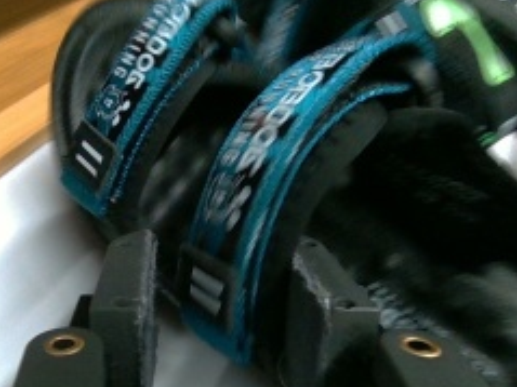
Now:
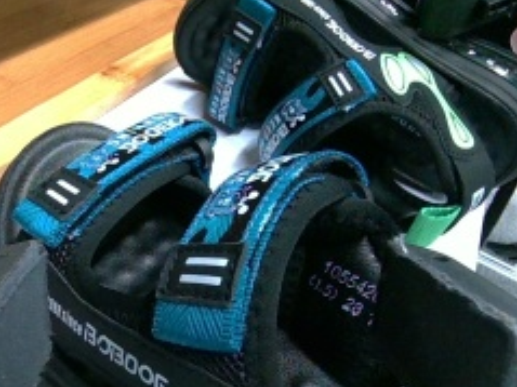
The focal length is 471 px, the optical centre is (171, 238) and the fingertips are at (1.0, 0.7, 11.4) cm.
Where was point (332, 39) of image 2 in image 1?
out of view
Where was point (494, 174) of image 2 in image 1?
out of view
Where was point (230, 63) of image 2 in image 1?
[285, 8]
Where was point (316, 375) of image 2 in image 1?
[402, 246]
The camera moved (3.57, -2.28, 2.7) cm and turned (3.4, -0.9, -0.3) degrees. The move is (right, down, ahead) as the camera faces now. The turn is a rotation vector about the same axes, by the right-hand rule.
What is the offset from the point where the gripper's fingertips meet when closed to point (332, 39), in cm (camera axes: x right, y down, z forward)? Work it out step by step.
In image 1: out of view, so can't triangulate
Estimated depth ≈ 20.3 cm
Right of the camera = (x − centre x) × depth ÷ focal length = (332 − 171) × 20.3 ÷ 471 = 6.9 cm
Down from the camera = (y − centre y) × depth ÷ focal length = (39 − 238) × 20.3 ÷ 471 = -8.6 cm
Offset = (right, down, depth) − fingertips = (6.9, -8.6, 20.3) − (1.0, 0.7, 11.4) = (5.9, -9.3, 8.9) cm
Is that point where the fingertips would close? no
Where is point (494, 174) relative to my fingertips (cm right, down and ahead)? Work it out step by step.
In image 1: out of view, so can't triangulate
Estimated depth ≈ 20.4 cm
Right of the camera = (x − centre x) × depth ÷ focal length = (494 − 171) × 20.4 ÷ 471 = 14.0 cm
Down from the camera = (y − centre y) × depth ÷ focal length = (174 − 238) × 20.4 ÷ 471 = -2.8 cm
Offset = (right, down, depth) − fingertips = (14.0, -2.8, 20.4) − (1.0, 0.7, 11.4) = (13.0, -3.5, 9.0) cm
Is that point where the fingertips would close? no
